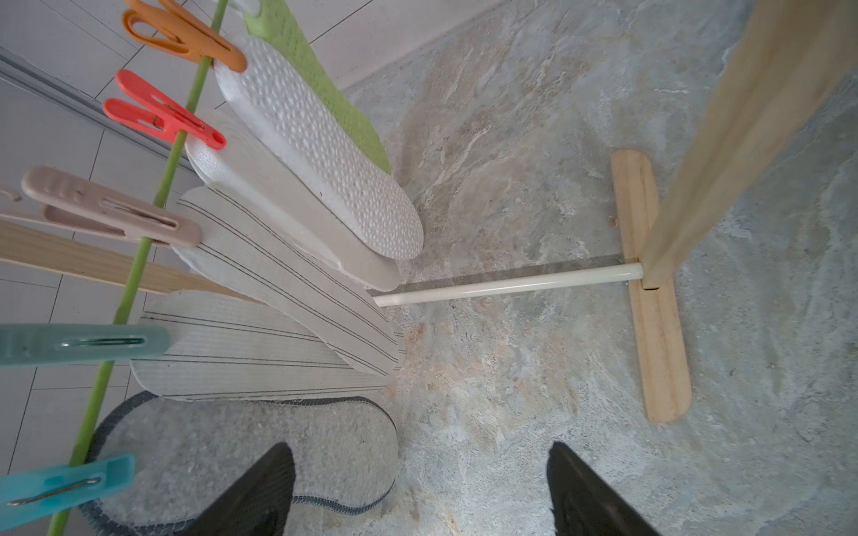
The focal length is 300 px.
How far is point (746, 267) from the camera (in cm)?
24.0
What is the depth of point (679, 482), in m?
0.232
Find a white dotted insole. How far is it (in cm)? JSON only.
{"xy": [272, 99], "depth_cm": 18.9}
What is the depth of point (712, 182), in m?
0.119
